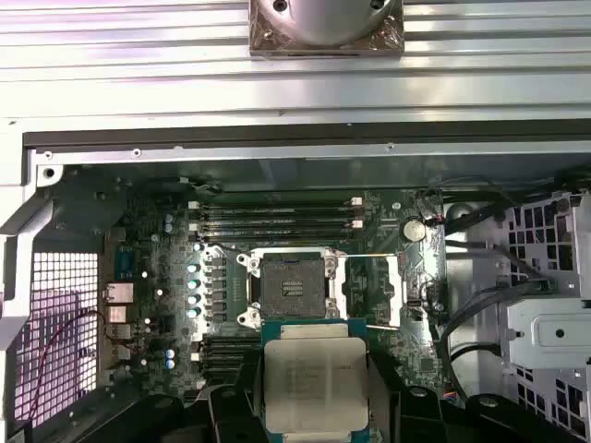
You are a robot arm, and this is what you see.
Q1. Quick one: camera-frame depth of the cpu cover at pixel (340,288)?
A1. 13.1 in

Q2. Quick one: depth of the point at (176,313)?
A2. 13.4 in

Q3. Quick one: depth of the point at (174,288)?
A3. 13.5 in

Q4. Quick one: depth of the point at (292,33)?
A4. 14.5 in

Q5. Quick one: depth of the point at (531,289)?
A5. 10.6 in

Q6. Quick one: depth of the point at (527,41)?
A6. 14.8 in

